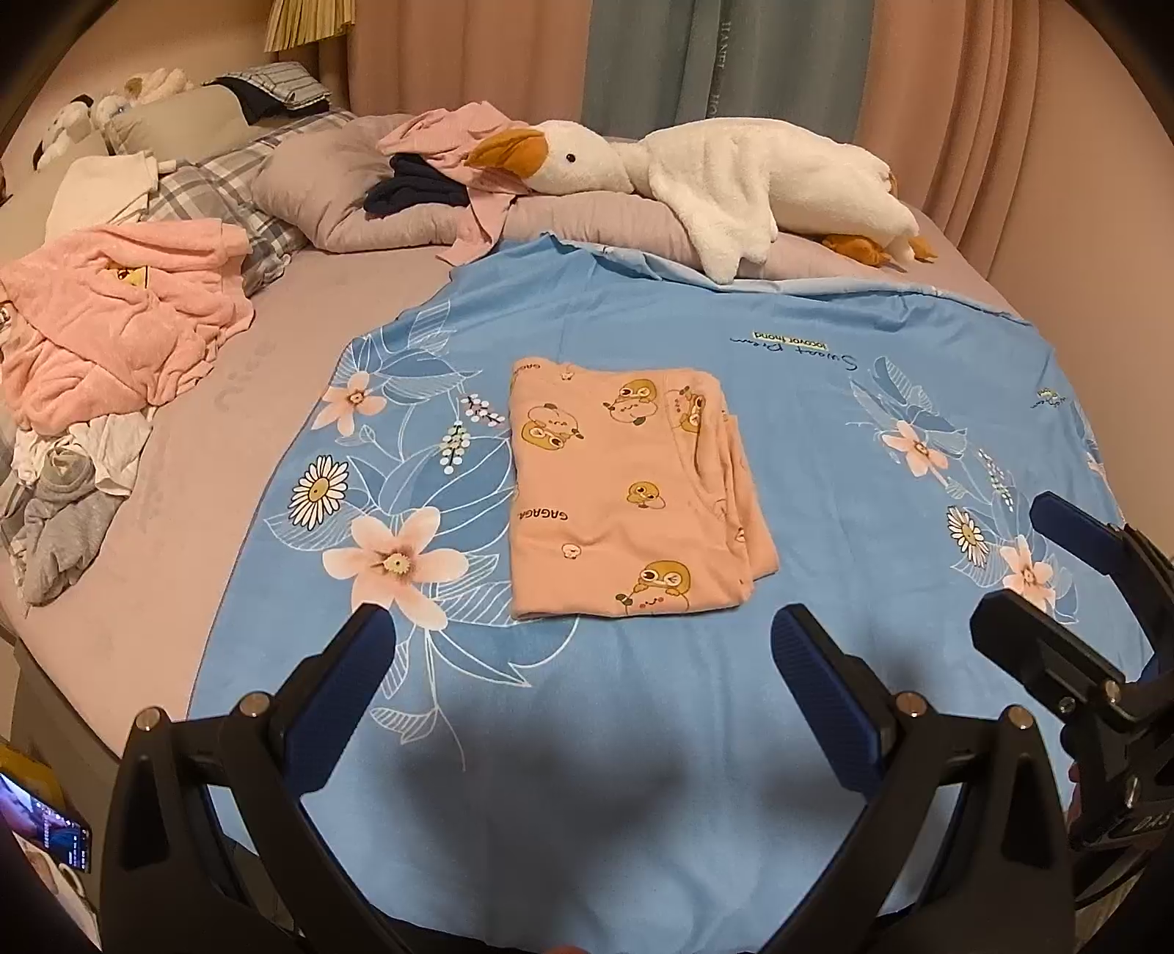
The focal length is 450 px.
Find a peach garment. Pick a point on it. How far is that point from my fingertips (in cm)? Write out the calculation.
Where the fingertips would meet: pixel (586, 598), depth ≈ 13.1 cm
Peach garment: pixel (637, 514), depth ≈ 29.9 cm
Ahead = object depth − fingertip depth = 29.9 − 13.1 = 16.8 cm
Right of the fingertips ≈ 3.4 cm
Down from the fingertips ≈ -1.2 cm
Distance = √(ahead² + right² + down²) = √(16.8² + 3.4² + (-1.2)²) = 17.2 cm
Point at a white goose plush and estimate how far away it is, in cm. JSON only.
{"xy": [735, 180], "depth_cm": 53.4}
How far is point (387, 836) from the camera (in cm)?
17.2
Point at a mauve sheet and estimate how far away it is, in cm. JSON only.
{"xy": [202, 511], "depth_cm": 29.9}
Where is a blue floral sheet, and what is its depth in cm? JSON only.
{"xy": [605, 787], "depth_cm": 20.6}
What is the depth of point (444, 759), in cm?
20.9
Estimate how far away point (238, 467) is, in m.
0.34
